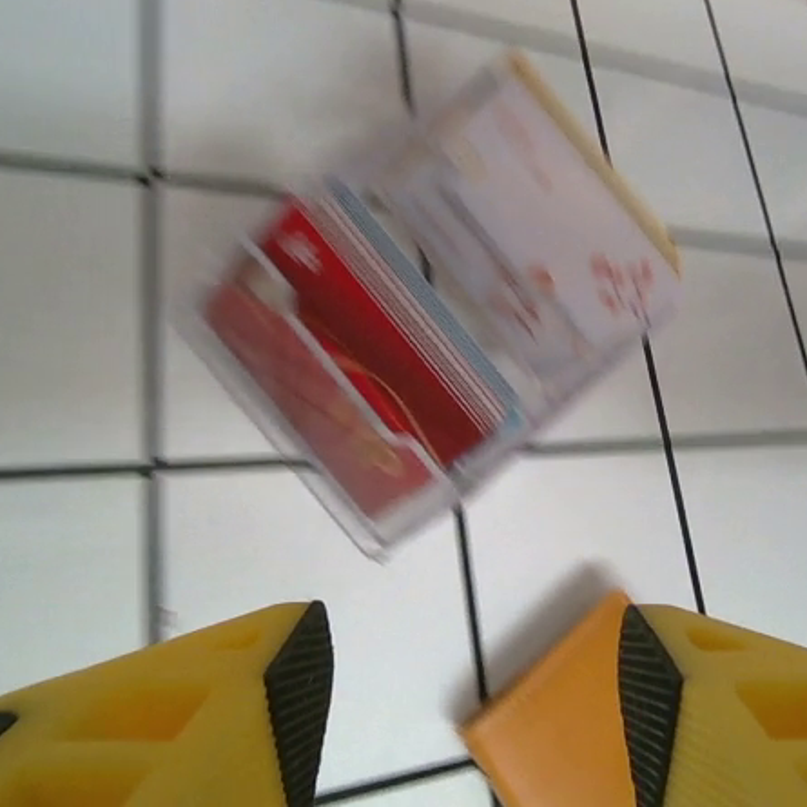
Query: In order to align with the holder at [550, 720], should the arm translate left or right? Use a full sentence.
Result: Aligning the TCP with the holder at [550, 720] requires a shift to the right.
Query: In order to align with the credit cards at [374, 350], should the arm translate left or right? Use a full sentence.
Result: Aligning the TCP with the credit cards at [374, 350] requires a shift to the left.
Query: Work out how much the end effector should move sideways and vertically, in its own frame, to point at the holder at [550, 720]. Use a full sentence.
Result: To line the gripper up with the holder at [550, 720] in its own frame, it should move 2.6 centimeters right and 12.9 centimeters down.
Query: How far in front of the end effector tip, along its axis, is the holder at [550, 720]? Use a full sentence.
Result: Measured along the approach axis, the fingertips are short of the holder at [550, 720] by 8.8 centimeters.
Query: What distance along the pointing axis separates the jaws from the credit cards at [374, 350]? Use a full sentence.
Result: The approach-axis offset between the TCP and the credit cards at [374, 350] is 11.8 centimeters.
